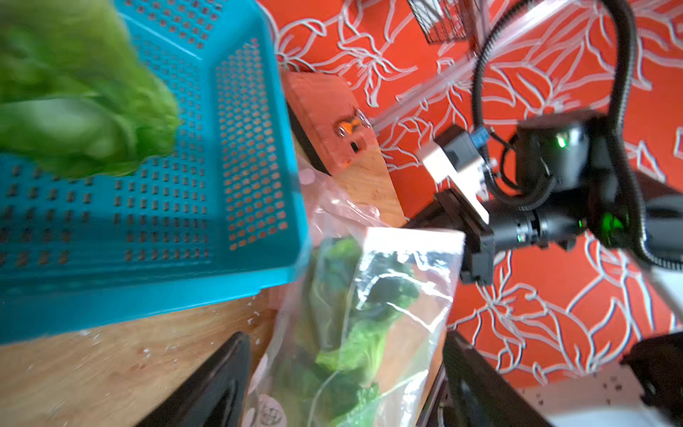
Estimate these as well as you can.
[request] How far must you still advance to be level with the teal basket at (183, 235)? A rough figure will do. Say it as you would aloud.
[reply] fourteen centimetres
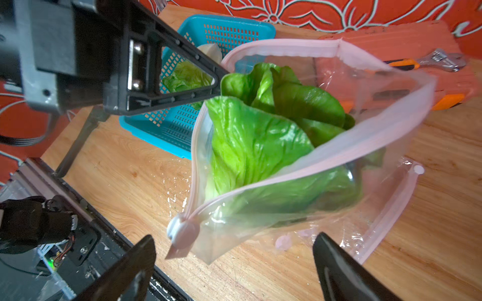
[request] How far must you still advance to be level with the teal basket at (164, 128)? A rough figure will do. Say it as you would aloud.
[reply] thirty-nine centimetres
